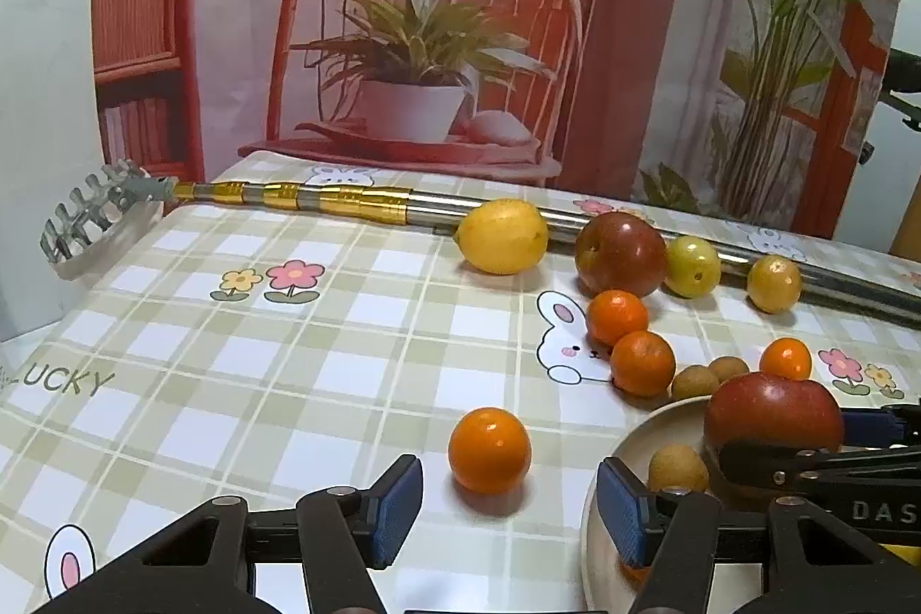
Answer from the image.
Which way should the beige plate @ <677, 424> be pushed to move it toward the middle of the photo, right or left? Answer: left
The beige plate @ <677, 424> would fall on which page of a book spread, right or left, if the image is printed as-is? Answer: right
